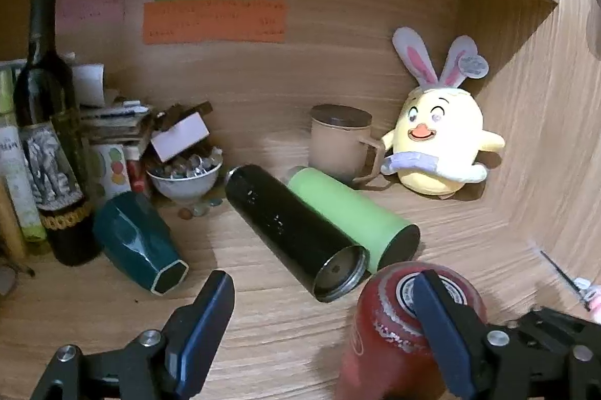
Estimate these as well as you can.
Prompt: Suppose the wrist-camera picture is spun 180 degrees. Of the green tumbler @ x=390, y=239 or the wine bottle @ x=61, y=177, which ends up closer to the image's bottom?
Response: the wine bottle

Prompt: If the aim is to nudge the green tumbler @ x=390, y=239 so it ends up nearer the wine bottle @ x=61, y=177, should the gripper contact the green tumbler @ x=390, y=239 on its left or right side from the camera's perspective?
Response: right

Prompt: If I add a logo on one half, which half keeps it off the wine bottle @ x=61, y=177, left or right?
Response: right

